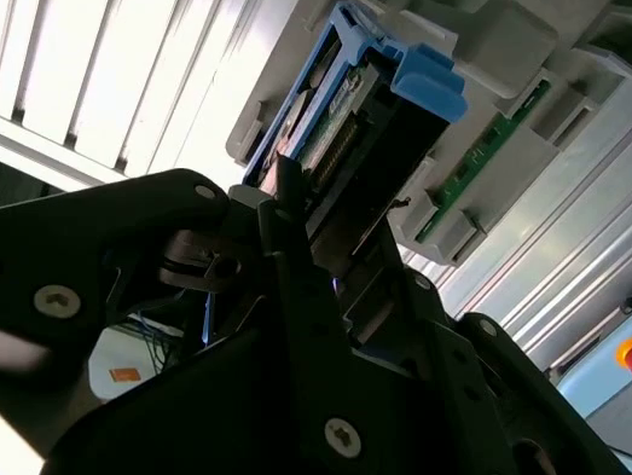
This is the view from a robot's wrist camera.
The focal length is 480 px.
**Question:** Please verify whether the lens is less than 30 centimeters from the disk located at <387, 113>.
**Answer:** yes

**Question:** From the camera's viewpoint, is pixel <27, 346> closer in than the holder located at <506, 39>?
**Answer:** yes

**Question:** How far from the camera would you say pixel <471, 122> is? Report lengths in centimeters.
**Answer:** 33.8 centimeters

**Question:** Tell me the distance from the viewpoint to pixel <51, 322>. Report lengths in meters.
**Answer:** 0.064 meters

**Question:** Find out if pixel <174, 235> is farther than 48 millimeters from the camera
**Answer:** yes

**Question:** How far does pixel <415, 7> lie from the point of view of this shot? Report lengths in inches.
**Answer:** 11.5 inches

